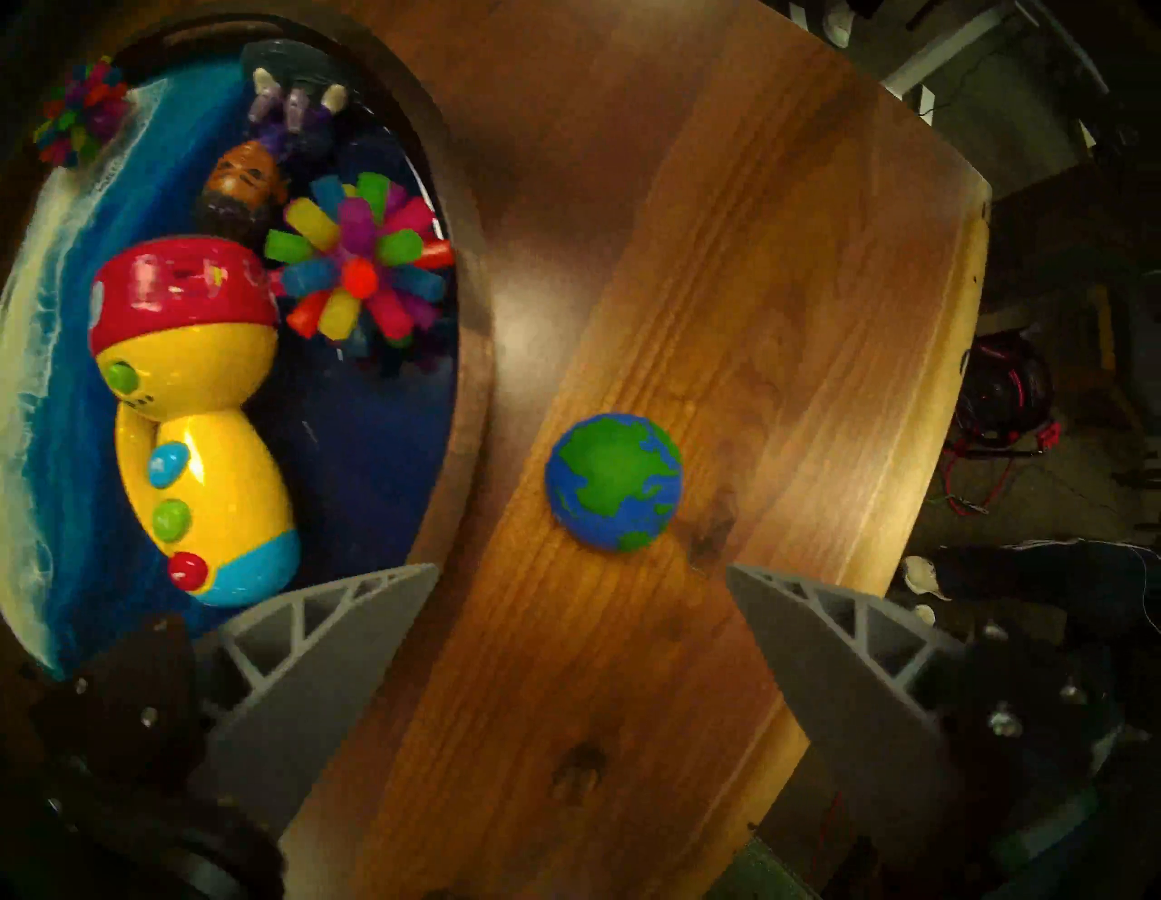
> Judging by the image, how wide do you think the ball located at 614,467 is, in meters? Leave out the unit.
0.059
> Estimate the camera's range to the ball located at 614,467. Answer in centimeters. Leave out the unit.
17.8
